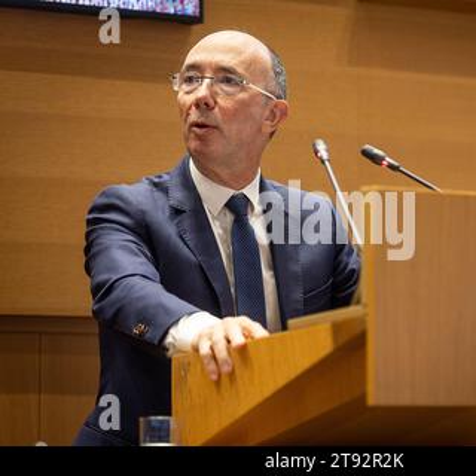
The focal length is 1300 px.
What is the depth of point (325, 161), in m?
2.939
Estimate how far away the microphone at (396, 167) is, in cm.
290.4
